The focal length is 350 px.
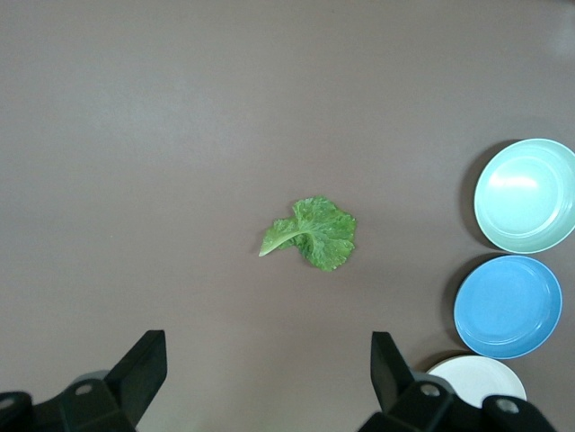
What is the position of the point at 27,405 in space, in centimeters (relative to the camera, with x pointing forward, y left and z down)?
(9.9, 7.6, 5.3)

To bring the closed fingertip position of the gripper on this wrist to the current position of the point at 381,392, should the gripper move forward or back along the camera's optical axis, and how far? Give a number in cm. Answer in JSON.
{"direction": "back", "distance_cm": 3.2}

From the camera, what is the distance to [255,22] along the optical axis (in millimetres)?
562

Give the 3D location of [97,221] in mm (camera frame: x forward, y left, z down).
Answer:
(605, 337, 3)

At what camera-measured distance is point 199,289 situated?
63.0cm

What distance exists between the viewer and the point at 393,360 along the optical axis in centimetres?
12.3

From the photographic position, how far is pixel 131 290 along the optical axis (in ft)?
2.054

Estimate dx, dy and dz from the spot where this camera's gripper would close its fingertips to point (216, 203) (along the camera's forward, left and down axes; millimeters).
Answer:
(442, 119, -90)

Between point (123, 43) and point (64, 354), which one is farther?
point (64, 354)

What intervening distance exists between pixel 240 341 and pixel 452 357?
0.406m

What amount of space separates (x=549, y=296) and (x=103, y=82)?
2.852ft

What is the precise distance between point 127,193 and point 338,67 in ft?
1.370

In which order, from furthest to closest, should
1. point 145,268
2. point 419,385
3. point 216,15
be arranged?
point 145,268, point 216,15, point 419,385

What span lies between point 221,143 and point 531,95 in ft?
1.764

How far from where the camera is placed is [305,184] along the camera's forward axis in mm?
606

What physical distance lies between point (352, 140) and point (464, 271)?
316mm

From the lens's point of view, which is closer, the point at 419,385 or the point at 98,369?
the point at 419,385

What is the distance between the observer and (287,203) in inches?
24.03

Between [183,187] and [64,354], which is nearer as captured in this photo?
[183,187]

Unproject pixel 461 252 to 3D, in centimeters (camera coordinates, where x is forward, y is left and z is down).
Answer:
(63.2, -31.2, 5.9)

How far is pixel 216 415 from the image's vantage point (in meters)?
0.670

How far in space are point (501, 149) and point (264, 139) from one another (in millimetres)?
415

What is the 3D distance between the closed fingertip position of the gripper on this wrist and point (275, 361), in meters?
0.532

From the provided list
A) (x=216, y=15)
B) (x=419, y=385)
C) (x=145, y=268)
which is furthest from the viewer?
(x=145, y=268)

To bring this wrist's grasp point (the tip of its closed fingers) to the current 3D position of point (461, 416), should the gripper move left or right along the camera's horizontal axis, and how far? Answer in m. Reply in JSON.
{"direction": "right", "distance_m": 0.060}

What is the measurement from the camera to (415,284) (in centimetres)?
64.0

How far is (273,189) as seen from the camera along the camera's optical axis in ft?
1.987
